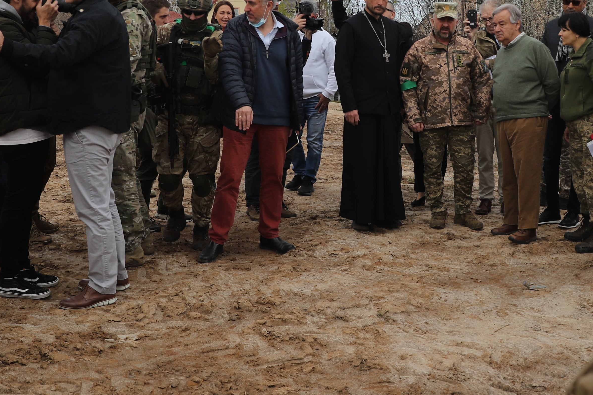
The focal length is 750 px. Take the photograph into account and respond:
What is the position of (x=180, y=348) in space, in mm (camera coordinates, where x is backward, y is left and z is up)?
(-4558, 687, -884)

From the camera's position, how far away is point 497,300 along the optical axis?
5461 millimetres

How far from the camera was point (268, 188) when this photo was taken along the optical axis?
6461 mm

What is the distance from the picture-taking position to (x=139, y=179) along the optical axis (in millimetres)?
6917

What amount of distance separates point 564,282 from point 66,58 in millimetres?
4044

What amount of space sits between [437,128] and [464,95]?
0.42 metres

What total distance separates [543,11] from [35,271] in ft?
105

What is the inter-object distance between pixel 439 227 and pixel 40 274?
3.84 m

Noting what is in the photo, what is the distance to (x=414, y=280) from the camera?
5872 millimetres

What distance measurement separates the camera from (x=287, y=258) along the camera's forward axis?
6437 millimetres

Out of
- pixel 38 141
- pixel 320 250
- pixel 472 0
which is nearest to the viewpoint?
pixel 38 141

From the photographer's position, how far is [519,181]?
6888mm

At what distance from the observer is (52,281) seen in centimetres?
557

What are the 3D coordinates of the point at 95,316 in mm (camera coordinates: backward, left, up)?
(-5058, 1319, -776)

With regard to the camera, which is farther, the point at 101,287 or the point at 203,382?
the point at 101,287

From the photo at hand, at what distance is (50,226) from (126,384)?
3.42 metres

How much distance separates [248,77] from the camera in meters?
6.18

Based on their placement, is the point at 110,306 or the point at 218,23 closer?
the point at 110,306

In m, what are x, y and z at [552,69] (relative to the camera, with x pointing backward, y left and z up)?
(-6.89, -2.42, 1.21)

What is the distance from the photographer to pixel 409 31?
24.5 feet

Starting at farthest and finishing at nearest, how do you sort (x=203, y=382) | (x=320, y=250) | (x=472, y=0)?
(x=472, y=0) > (x=320, y=250) > (x=203, y=382)

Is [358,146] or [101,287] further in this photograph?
[358,146]

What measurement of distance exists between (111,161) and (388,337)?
2.17m
